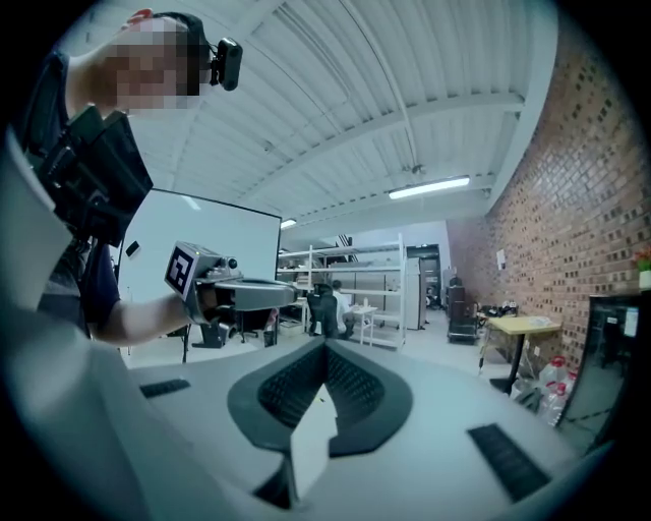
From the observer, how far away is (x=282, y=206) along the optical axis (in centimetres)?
351.8

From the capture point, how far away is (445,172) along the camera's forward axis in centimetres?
193.7

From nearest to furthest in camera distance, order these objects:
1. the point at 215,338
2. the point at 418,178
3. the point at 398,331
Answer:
the point at 215,338, the point at 418,178, the point at 398,331

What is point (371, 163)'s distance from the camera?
80.70 inches

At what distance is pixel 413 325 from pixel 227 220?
13.898 ft

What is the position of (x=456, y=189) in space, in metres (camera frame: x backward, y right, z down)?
(-2.221, 2.474, -1.276)

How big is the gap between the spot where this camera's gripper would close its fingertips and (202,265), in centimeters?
17.7

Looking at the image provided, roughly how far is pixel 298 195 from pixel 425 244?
659.5cm

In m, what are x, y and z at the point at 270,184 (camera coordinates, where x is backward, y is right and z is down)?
(-2.369, -0.921, -1.230)

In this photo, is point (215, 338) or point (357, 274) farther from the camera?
point (357, 274)

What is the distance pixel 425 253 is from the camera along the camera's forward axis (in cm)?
685.8

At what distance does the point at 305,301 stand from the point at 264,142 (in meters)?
2.991

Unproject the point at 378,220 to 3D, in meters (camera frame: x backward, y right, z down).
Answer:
(-3.322, 1.232, -0.846)

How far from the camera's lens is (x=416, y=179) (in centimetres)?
226.6

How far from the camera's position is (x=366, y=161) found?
2024mm

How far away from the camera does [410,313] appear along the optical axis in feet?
11.254

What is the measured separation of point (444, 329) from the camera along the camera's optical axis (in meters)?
3.125

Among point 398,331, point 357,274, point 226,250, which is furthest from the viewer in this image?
point 357,274

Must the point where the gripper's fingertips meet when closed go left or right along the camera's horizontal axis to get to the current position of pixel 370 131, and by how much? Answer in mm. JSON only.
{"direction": "right", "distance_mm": 505}

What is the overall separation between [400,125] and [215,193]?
3574 millimetres

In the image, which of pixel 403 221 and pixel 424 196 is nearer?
pixel 424 196

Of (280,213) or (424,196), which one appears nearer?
(424,196)

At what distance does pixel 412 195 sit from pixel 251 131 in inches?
114.12

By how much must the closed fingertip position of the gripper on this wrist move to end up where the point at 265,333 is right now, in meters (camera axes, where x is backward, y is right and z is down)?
(-2.197, -0.965, 1.204)

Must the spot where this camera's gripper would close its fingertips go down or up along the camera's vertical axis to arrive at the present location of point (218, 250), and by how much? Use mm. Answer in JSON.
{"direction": "up", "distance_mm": 102}

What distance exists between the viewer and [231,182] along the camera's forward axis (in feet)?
8.237

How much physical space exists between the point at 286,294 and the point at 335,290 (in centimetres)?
224.0
